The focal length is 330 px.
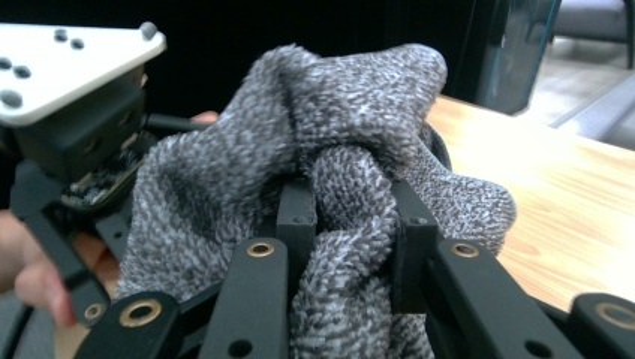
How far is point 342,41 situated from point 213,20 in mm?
571

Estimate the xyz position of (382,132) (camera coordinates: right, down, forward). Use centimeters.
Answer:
(1.7, -1.2, 8.2)

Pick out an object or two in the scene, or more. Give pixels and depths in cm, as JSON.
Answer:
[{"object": "grey knitted cloth", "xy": [330, 150], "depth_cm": 8.6}]

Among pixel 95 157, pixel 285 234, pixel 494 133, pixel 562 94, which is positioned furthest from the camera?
pixel 562 94

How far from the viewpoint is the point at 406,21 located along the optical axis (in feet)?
4.44

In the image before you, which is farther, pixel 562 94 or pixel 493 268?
pixel 562 94

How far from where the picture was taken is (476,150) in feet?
1.39

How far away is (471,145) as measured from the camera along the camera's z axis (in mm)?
434

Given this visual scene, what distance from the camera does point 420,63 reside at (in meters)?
0.10

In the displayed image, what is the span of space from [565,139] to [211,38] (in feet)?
2.88

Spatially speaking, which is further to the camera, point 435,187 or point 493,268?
point 435,187

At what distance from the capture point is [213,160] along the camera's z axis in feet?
0.28

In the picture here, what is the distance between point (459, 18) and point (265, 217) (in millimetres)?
1409

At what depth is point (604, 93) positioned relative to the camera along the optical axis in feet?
6.45

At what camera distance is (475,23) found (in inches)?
48.09

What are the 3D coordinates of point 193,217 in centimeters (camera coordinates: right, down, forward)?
(-3.5, 1.1, 9.2)

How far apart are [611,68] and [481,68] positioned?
1822mm

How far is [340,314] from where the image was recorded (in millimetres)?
68
